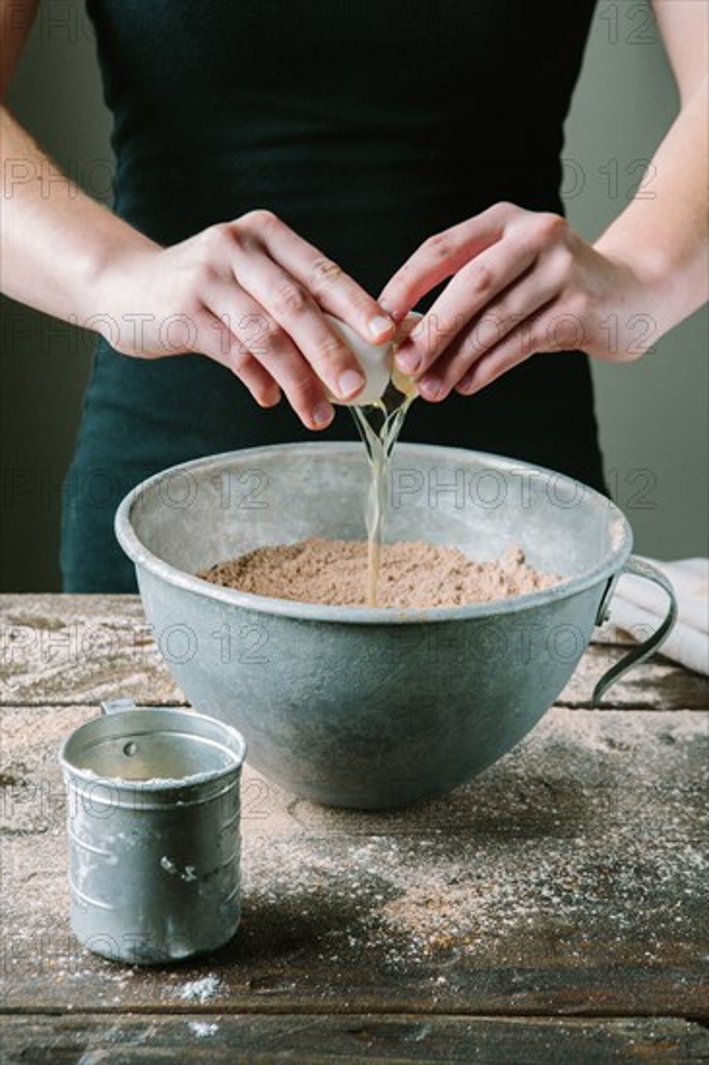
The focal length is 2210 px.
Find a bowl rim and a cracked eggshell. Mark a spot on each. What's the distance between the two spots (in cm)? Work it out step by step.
Bowl rim: at (370, 610), depth ≈ 99.8 cm
Cracked eggshell: at (369, 365), depth ≈ 110.2 cm
Difference in the image plane ≈ 11.9 cm
Depth difference = 110.2 - 99.8 = 10.4 cm
Total distance = √(difference in the image plane² + depth difference²) = √(11.9² + 10.4²) = 15.8 cm
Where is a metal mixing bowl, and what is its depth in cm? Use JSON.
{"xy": [372, 659], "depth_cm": 100.8}
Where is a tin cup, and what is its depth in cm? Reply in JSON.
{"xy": [154, 833], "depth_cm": 95.5}
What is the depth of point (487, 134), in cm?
144.0
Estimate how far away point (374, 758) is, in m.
1.04
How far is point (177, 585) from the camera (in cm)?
103.2
